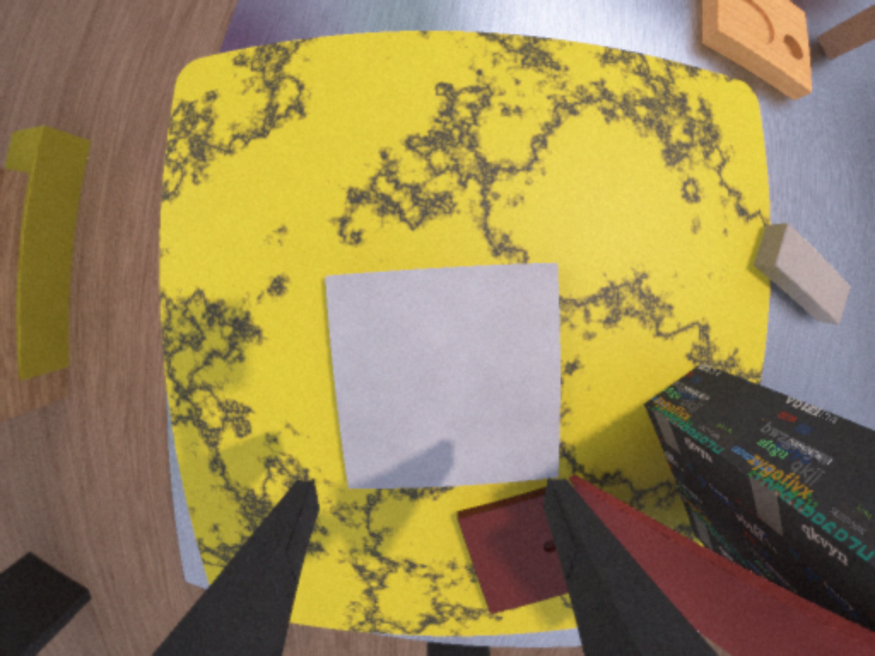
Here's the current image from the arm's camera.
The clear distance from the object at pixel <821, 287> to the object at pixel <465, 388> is 126 millimeters.
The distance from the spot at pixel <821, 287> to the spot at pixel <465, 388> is 219 millimeters.
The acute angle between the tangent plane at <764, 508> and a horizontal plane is 90°.
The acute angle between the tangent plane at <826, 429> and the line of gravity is 0°.
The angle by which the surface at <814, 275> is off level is 0°.
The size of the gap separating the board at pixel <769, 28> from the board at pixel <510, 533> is 272 millimeters.
